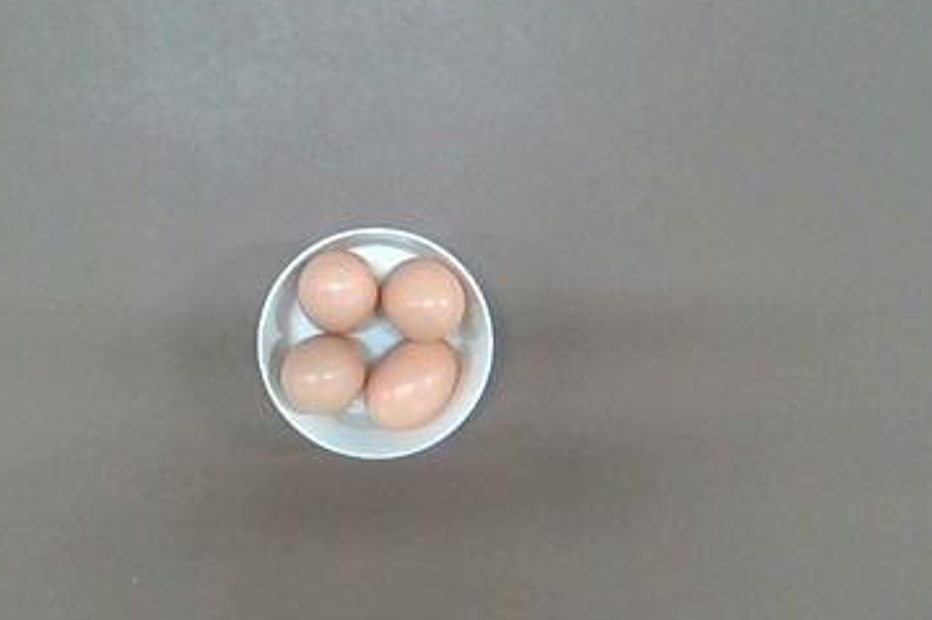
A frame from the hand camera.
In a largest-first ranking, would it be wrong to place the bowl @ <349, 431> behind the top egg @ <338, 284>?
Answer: Yes
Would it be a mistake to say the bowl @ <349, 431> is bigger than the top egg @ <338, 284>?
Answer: No
